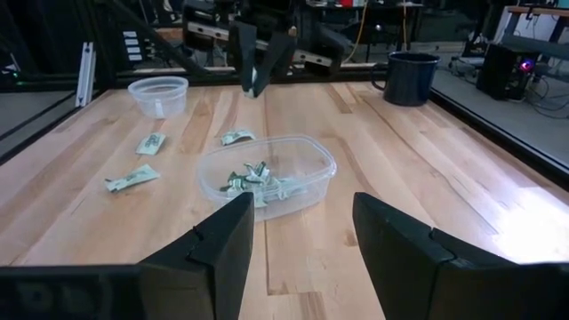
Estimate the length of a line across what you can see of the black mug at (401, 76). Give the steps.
True size ≈ 10.9 cm
Endpoints: (395, 103), (408, 52)
Apparent size = √((408 - 395)² + (103 - 52)²) = 53 px
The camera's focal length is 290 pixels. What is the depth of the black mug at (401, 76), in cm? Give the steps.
Depth = focal length × true size / apparent size = 290 × 10.9 / 53 = 59.6 cm
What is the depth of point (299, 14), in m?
0.32
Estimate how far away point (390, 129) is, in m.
0.49
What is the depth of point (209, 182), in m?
0.34
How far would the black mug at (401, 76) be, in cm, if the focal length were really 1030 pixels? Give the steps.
Depth = focal length × true size / apparent size = 1030 × 10.9 / 53 = 211.8 cm
